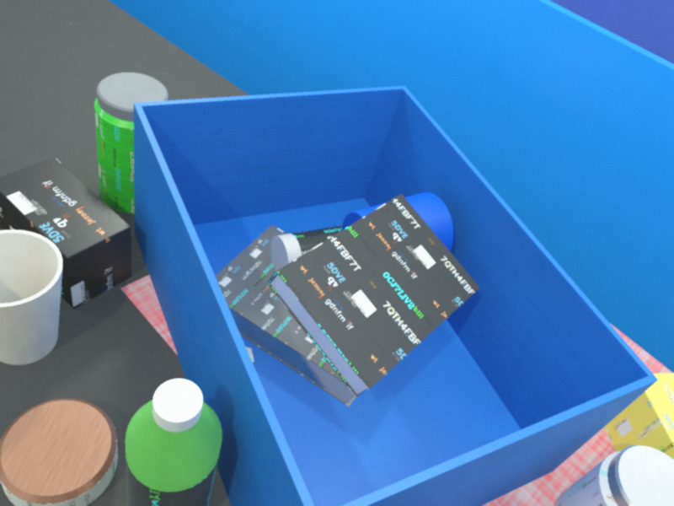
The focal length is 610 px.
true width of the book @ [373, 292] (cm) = 11.7
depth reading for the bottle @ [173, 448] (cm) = 38.3
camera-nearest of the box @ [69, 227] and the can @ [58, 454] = can
